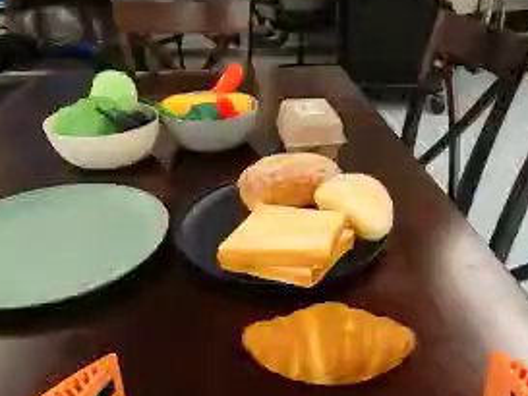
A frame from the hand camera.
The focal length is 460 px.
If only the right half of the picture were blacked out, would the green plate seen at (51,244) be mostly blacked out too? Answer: No.
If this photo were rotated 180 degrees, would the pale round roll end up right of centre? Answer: No.
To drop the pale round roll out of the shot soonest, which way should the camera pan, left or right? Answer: Left.
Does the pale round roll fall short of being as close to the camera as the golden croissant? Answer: Yes.
